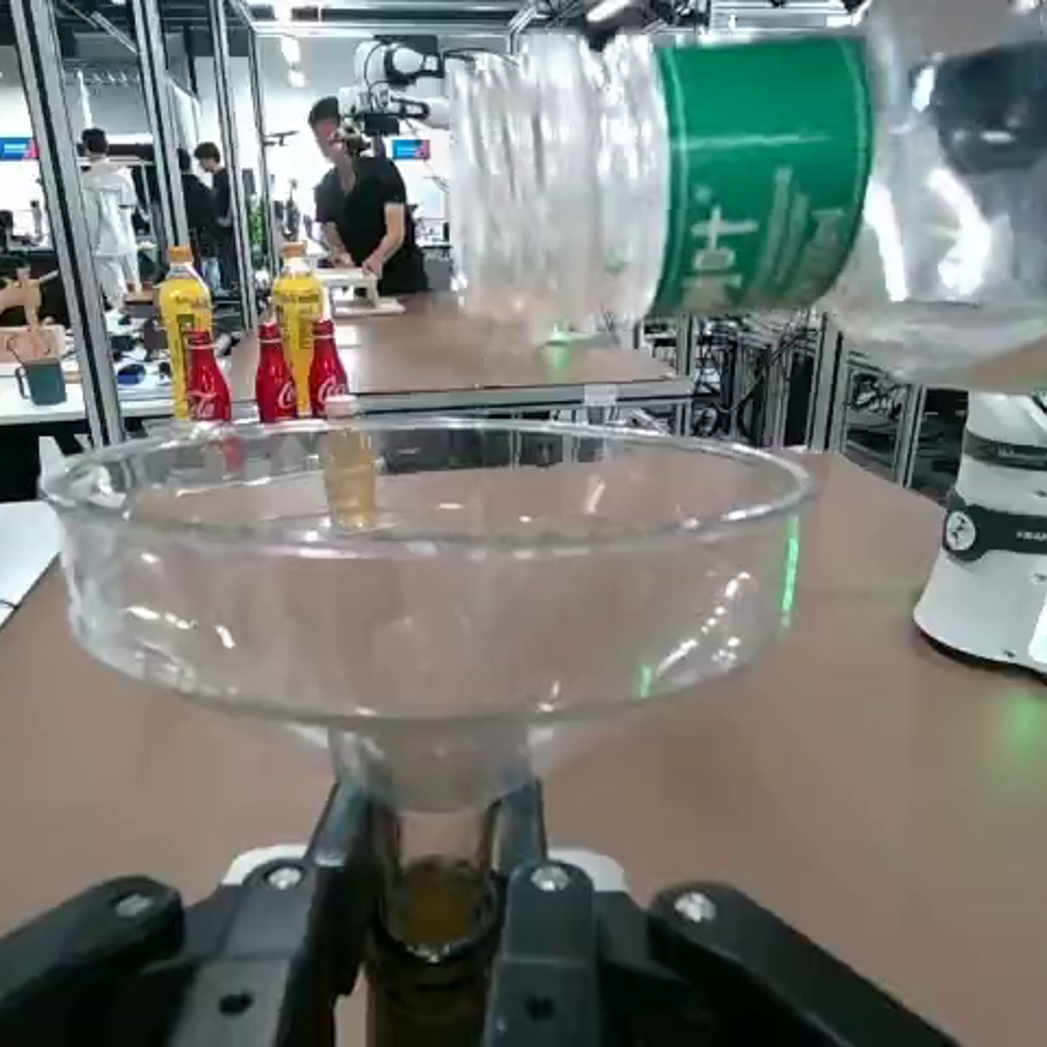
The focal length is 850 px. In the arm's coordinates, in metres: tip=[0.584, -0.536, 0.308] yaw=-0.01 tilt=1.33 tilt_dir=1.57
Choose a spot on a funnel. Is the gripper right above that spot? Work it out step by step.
Funnel: pixel (441, 600)
Spot straight below the gripper: below the picture
Gap right in the picture ≈ 0.005 m
Gap up in the picture ≈ -0.036 m (measured in the arm's xy plane; from this camera angle, the point appears above the landing spot)
Picture right, in the arm's axes = (cos(yaw), sin(yaw)) = (cos(-0.01), sin(-0.01)) = (1.000, -0.010)
Picture up, in the arm's axes = (-sin(yaw), cos(yaw)) = (0.010, 1.000)
Move = gap right * picture right + gap up * picture up = 0.005 * (1.000, -0.010) + (-0.036) * (0.010, 1.000) = (0.005, -0.036) m
Target = tip + move = (0.584, -0.536) + (0.005, -0.036) = (0.589, -0.572) m
Length of the move = sqrt(0.005^2 + (-0.036)^2) = 0.036 m
Lined up (within 0.02 m)? 0.036 >= 0.02, so no
